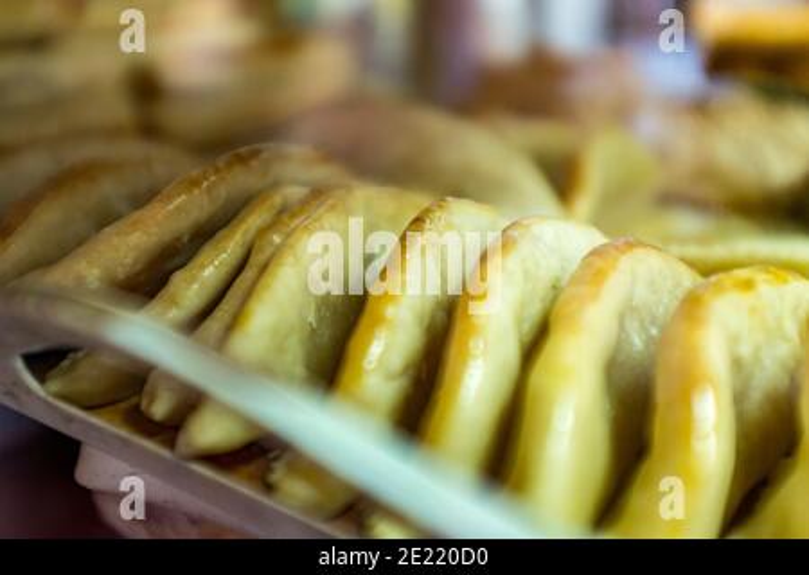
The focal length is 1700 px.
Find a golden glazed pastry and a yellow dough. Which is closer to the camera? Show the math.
Golden glazed pastry: pixel (184, 218), depth ~ 63.1 cm
Yellow dough: pixel (398, 336), depth ~ 57.0 cm
Compare the depths: 57.0 < 63.1
Answer: yellow dough
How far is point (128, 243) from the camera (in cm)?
61.9
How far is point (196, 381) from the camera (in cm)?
54.7
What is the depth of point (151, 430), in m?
0.580
